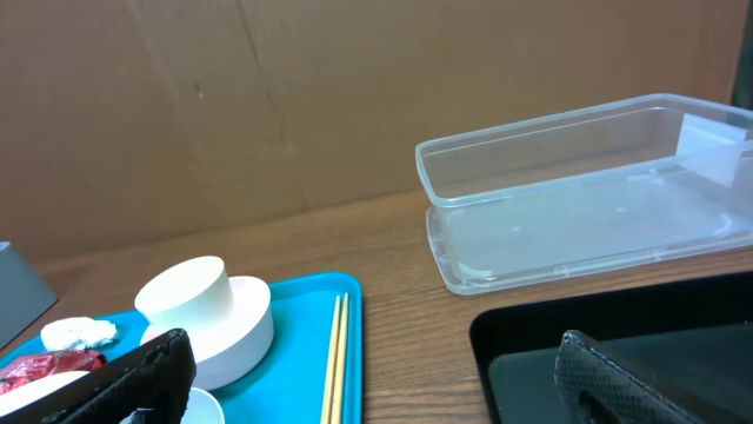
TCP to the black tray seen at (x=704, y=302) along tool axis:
0.156 m.
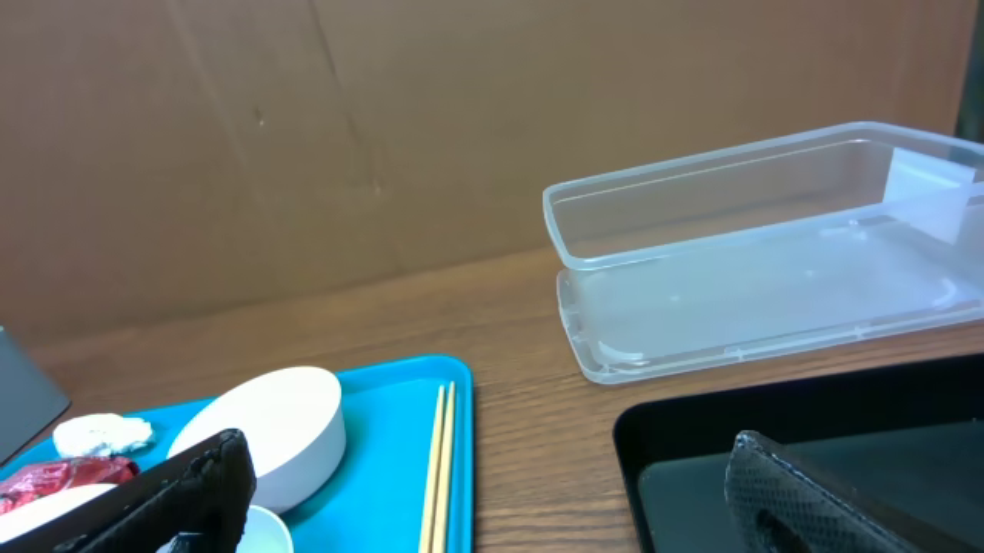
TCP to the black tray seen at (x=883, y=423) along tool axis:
0.156 m.
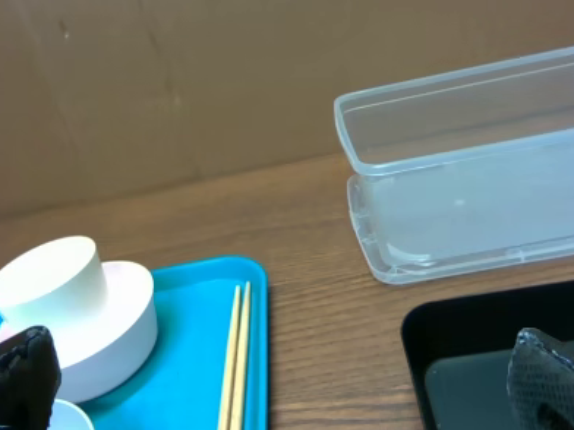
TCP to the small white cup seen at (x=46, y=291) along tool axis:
0.178 m.
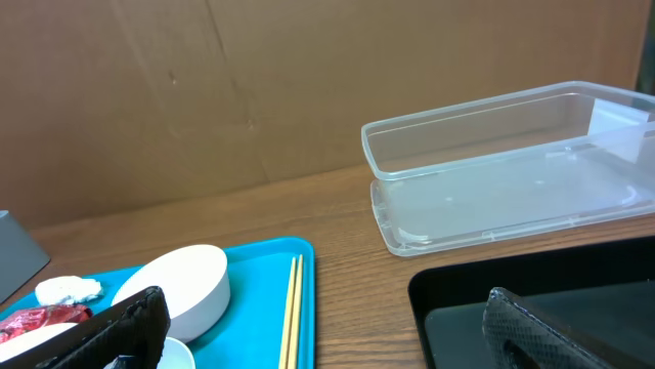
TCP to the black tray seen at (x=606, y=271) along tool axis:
0.156 m.
